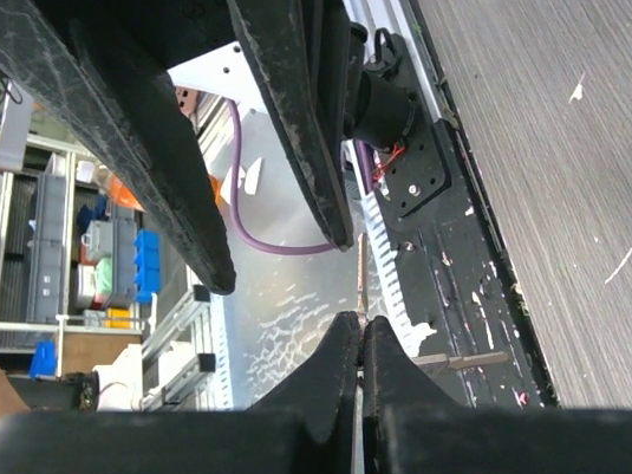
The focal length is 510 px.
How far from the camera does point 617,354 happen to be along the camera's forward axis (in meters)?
0.308

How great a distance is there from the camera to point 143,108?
0.444 ft

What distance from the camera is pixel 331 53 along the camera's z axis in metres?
0.156

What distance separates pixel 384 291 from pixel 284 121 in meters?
0.393

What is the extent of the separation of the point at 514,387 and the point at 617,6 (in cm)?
28.6

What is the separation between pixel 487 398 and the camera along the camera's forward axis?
38.3 centimetres

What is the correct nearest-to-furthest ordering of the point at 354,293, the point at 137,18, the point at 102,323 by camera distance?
the point at 137,18 < the point at 354,293 < the point at 102,323

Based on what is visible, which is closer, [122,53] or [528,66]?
[122,53]

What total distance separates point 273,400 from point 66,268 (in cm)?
397.4

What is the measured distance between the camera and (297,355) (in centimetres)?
60.6

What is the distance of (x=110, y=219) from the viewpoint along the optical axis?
3.907 m

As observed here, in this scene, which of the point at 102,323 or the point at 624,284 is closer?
the point at 624,284

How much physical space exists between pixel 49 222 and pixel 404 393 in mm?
4136

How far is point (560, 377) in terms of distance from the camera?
1.103ft

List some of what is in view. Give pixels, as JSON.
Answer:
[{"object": "small metal key", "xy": [484, 358]}]

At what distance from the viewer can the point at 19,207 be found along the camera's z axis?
3800 millimetres

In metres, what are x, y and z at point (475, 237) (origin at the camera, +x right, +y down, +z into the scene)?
(0.135, 0.000, 0.419)

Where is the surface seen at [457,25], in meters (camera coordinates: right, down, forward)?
(0.136, -0.201, 0.482)
